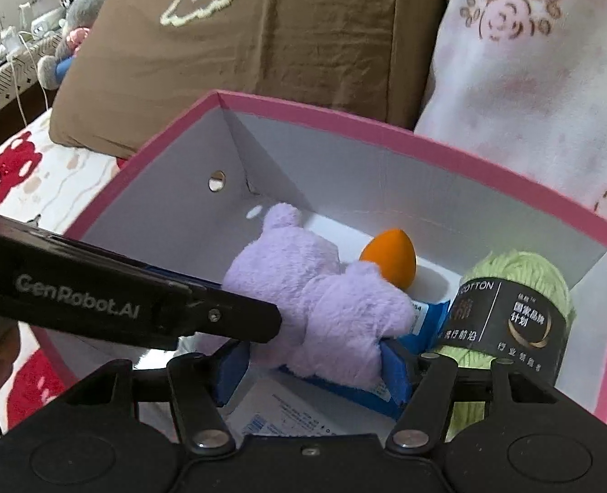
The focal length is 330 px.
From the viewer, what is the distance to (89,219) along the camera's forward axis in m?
0.180

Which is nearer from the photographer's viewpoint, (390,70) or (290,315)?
(290,315)

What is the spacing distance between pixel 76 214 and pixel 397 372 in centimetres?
40.1

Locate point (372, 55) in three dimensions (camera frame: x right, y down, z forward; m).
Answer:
(0.045, -0.127, 0.196)

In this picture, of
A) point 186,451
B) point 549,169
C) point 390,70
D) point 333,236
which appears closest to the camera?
point 186,451

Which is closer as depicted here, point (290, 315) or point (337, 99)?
point (290, 315)

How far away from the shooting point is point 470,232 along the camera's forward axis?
0.188 meters

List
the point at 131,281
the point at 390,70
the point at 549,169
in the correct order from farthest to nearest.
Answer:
the point at 390,70 > the point at 549,169 > the point at 131,281

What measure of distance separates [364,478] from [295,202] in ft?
0.825

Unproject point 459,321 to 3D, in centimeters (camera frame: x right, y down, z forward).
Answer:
(7.8, 3.7, 15.4)

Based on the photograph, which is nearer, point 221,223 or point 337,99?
point 337,99

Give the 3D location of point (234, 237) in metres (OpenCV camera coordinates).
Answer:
(-0.057, -0.008, 0.279)

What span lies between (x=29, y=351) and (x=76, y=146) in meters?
0.346

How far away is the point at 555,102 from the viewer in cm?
13.4

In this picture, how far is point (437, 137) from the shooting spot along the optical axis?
0.197 meters

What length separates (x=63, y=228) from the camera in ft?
1.099

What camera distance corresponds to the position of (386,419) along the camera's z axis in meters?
0.179

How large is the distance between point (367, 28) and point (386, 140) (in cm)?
8.6

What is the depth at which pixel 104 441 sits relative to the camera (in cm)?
4.9

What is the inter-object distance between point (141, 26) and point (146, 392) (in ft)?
1.324

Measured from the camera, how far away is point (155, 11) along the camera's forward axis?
0.958 feet

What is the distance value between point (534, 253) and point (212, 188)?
0.235 m

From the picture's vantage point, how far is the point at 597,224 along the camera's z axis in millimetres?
123
